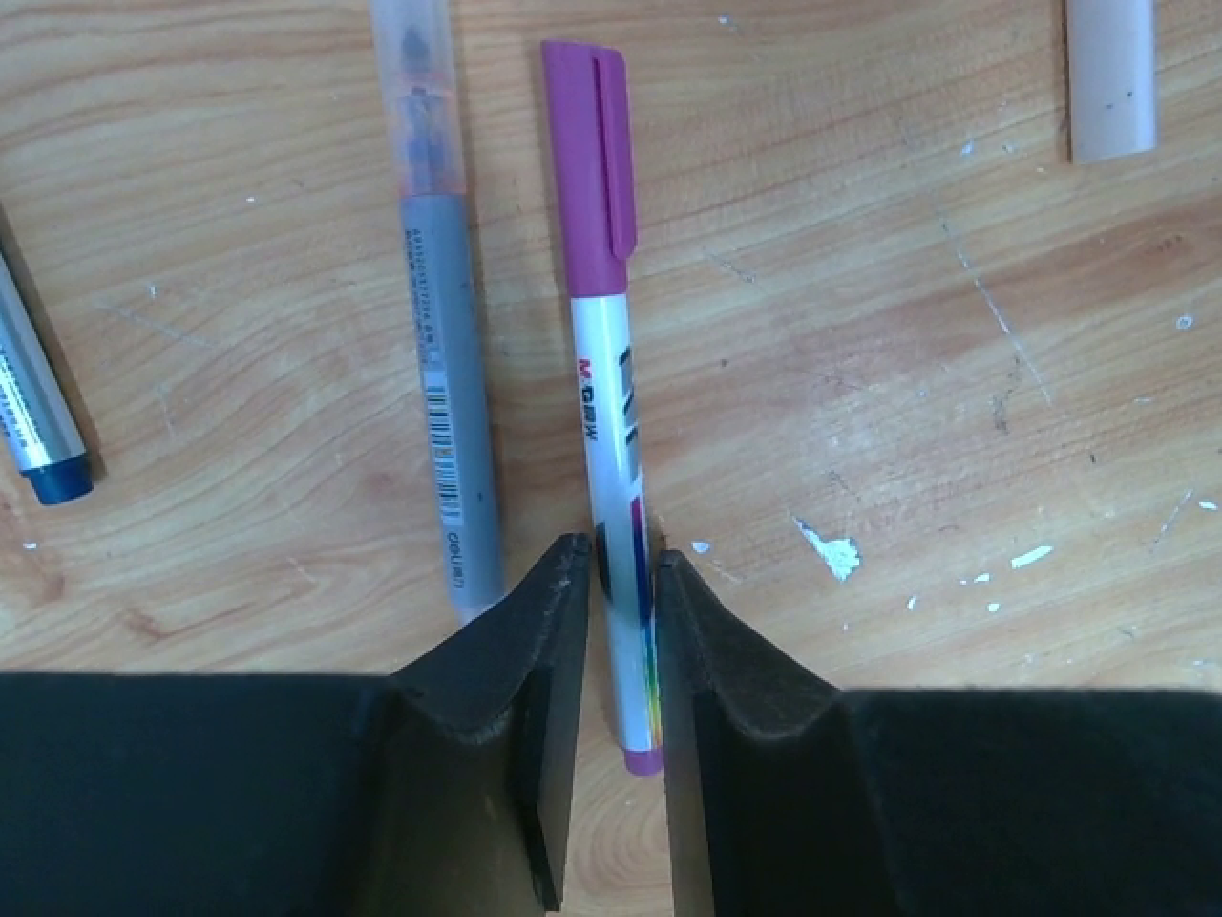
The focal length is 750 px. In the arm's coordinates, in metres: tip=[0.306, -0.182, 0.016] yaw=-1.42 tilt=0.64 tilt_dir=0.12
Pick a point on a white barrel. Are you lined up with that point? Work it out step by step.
White barrel: at (1108, 79)
Going straight down, the gripper lands at: (619, 558)
Error right in the picture ~ 0.080 m
Error up in the picture ~ 0.089 m
Picture right, in the arm's axes = (cos(yaw), sin(yaw)) = (cos(-1.42), sin(-1.42)) = (0.150, -0.989)
Picture up, in the arm's axes = (-sin(yaw), cos(yaw)) = (0.989, 0.150)
Move = error right * picture right + error up * picture up = 0.080 * (0.150, -0.989) + 0.089 * (0.989, 0.150) = (0.100, -0.066) m
Goal = tip + move = (0.306, -0.182) + (0.100, -0.066) = (0.406, -0.248) m
Distance to move = sqrt(0.100**2 + (-0.066)**2) = 0.120 m
Lined up (within 0.02 m)? 0.120 >= 0.02, so no
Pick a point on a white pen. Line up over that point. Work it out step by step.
White pen: at (608, 409)
Going straight down, the gripper lands at: (619, 558)
Error right in the picture ~ -0.002 m
Error up in the picture ~ 0.031 m
Picture right, in the arm's axes = (cos(yaw), sin(yaw)) = (cos(-1.42), sin(-1.42)) = (0.150, -0.989)
Picture up, in the arm's axes = (-sin(yaw), cos(yaw)) = (0.989, 0.150)
Move = error right * picture right + error up * picture up = -0.002 * (0.150, -0.989) + 0.031 * (0.989, 0.150) = (0.030, 0.007) m
Goal = tip + move = (0.306, -0.182) + (0.030, 0.007) = (0.336, -0.175) m
Distance to move = sqrt(0.030**2 + 0.007**2) = 0.031 m
Lined up already (within 0.02 m)? 0.031 >= 0.02, so no
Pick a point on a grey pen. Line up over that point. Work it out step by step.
Grey pen: at (443, 325)
Going straight down, the gripper lands at: (619, 558)
Error right in the picture ~ -0.030 m
Error up in the picture ~ 0.046 m
Picture right, in the arm's axes = (cos(yaw), sin(yaw)) = (cos(-1.42), sin(-1.42)) = (0.150, -0.989)
Picture up, in the arm's axes = (-sin(yaw), cos(yaw)) = (0.989, 0.150)
Move = error right * picture right + error up * picture up = -0.030 * (0.150, -0.989) + 0.046 * (0.989, 0.150) = (0.041, 0.037) m
Goal = tip + move = (0.306, -0.182) + (0.041, 0.037) = (0.347, -0.145) m
Distance to move = sqrt(0.041**2 + 0.037**2) = 0.055 m
Lined up already (within 0.02 m)? 0.055 >= 0.02, so no
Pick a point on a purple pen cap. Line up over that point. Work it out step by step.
Purple pen cap: at (589, 155)
Going straight down, the gripper lands at: (619, 558)
Error right in the picture ~ -0.006 m
Error up in the picture ~ 0.074 m
Picture right, in the arm's axes = (cos(yaw), sin(yaw)) = (cos(-1.42), sin(-1.42)) = (0.150, -0.989)
Picture up, in the arm's axes = (-sin(yaw), cos(yaw)) = (0.989, 0.150)
Move = error right * picture right + error up * picture up = -0.006 * (0.150, -0.989) + 0.074 * (0.989, 0.150) = (0.072, 0.017) m
Goal = tip + move = (0.306, -0.182) + (0.072, 0.017) = (0.378, -0.165) m
Distance to move = sqrt(0.072**2 + 0.017**2) = 0.074 m
Lined up already (within 0.02 m)? 0.074 >= 0.02, so no
